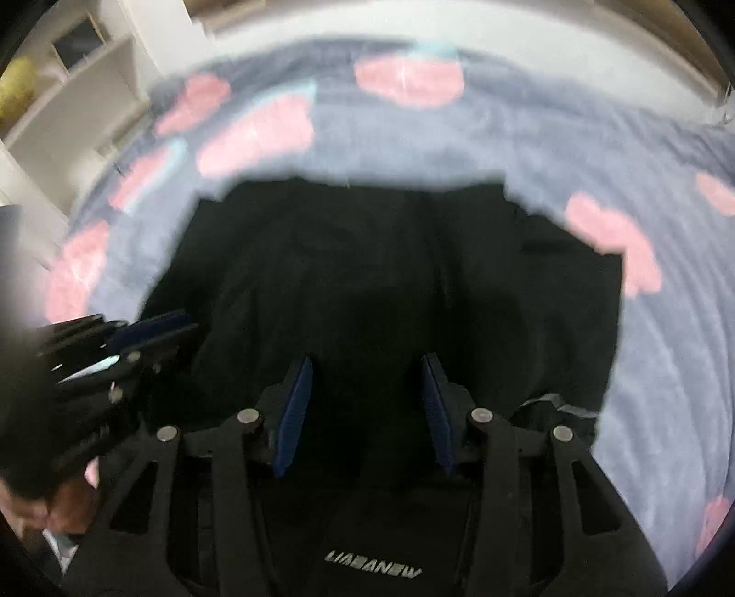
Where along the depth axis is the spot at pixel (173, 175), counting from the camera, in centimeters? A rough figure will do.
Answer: Approximately 41 centimeters.
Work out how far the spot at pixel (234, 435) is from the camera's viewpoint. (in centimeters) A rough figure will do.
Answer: Approximately 7 centimeters.
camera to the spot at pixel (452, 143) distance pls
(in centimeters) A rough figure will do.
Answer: Approximately 33 centimeters.
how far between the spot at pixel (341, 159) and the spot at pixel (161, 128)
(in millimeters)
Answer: Approximately 680 millimeters.
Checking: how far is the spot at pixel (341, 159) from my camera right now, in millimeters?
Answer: Approximately 346 millimeters.
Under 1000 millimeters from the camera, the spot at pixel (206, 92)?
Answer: Yes.
